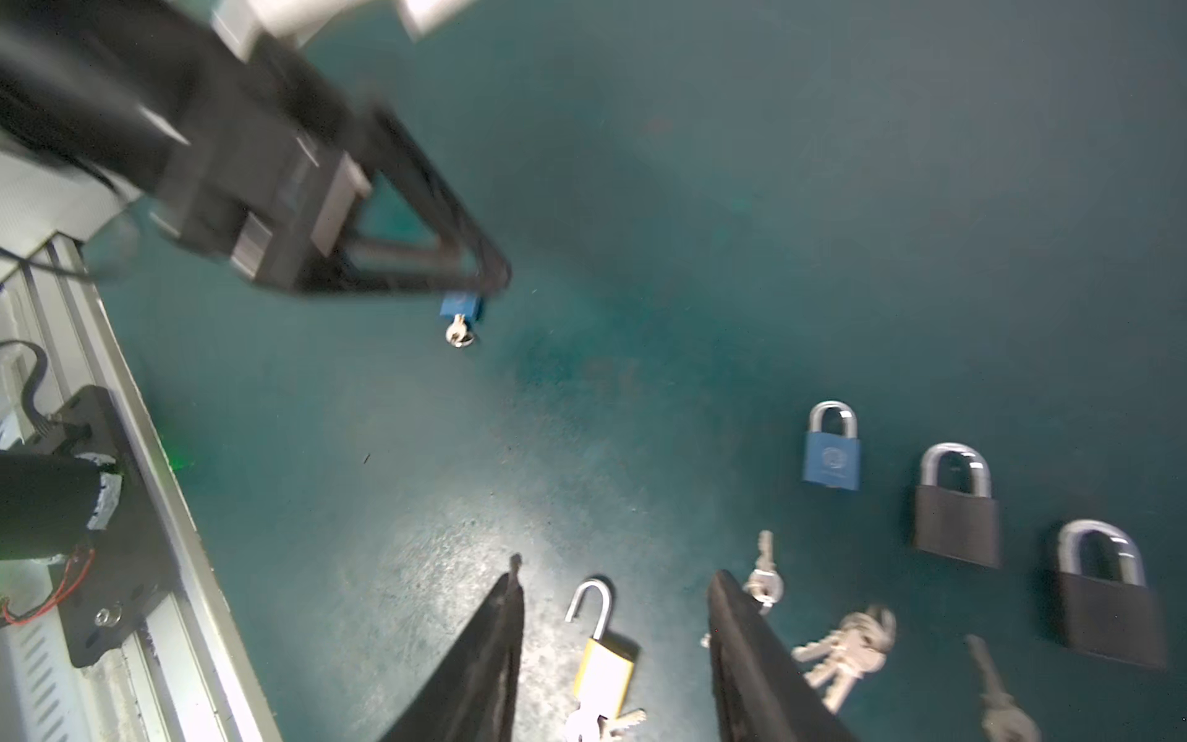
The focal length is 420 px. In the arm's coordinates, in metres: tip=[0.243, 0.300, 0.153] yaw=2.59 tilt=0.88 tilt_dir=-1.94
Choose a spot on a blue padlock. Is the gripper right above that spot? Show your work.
Blue padlock: at (830, 452)
Where the gripper would land: (667, 566)
Gap right in the image ≈ 0.087 m
Gap up in the image ≈ 0.050 m
Image right, in the arm's axes = (cos(yaw), sin(yaw)) = (cos(2.59), sin(2.59)) = (-0.852, 0.524)
Image up, in the arm's axes = (-sin(yaw), cos(yaw)) = (-0.524, -0.852)
Move = gap right × image right + gap up × image up = 0.087 × (-0.852, 0.524) + 0.050 × (-0.524, -0.852) = (-0.100, 0.003) m
Target = tip + move = (0.243, 0.300) + (-0.100, 0.003) = (0.143, 0.303) m
Distance to move = √((-0.100)² + 0.003²) = 0.100 m
Lined up (within 0.02 m)? 0.100 ≥ 0.02, so no
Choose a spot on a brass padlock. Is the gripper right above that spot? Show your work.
Brass padlock: at (603, 676)
Where the gripper would land: (667, 566)
Gap right in the image ≈ -0.032 m
Gap up in the image ≈ -0.045 m
Image right, in the arm's axes = (cos(yaw), sin(yaw)) = (cos(2.59), sin(2.59)) = (-0.852, 0.524)
Image up, in the arm's axes = (-sin(yaw), cos(yaw)) = (-0.524, -0.852)
Move = gap right × image right + gap up × image up = -0.032 × (-0.852, 0.524) + (-0.045) × (-0.524, -0.852) = (0.051, 0.022) m
Target = tip + move = (0.243, 0.300) + (0.051, 0.022) = (0.294, 0.322) m
Distance to move = √(0.051² + 0.022²) = 0.056 m
Lined up (within 0.02 m)? 0.056 ≥ 0.02, so no
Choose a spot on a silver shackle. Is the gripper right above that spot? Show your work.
Silver shackle: at (822, 408)
Where the gripper would land: (667, 566)
Gap right in the image ≈ 0.089 m
Gap up in the image ≈ 0.073 m
Image right, in the arm's axes = (cos(yaw), sin(yaw)) = (cos(2.59), sin(2.59)) = (-0.852, 0.524)
Image up, in the arm's axes = (-sin(yaw), cos(yaw)) = (-0.524, -0.852)
Move = gap right × image right + gap up × image up = 0.089 × (-0.852, 0.524) + 0.073 × (-0.524, -0.852) = (-0.114, -0.016) m
Target = tip + move = (0.243, 0.300) + (-0.114, -0.016) = (0.129, 0.284) m
Distance to move = √((-0.114)² + (-0.016)²) = 0.115 m
Lined up (within 0.02 m)? 0.115 ≥ 0.02, so no
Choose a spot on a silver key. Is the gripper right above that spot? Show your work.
Silver key: at (999, 717)
Where the gripper would land: (667, 566)
Gap right in the image ≈ 0.136 m
Gap up in the image ≈ -0.054 m
Image right, in the arm's axes = (cos(yaw), sin(yaw)) = (cos(2.59), sin(2.59)) = (-0.852, 0.524)
Image up, in the arm's axes = (-sin(yaw), cos(yaw)) = (-0.524, -0.852)
Move = gap right × image right + gap up × image up = 0.136 × (-0.852, 0.524) + (-0.054) × (-0.524, -0.852) = (-0.088, 0.117) m
Target = tip + move = (0.243, 0.300) + (-0.088, 0.117) = (0.155, 0.417) m
Distance to move = √((-0.088)² + 0.117²) = 0.146 m
Lined up (within 0.02 m)? 0.146 ≥ 0.02, so no
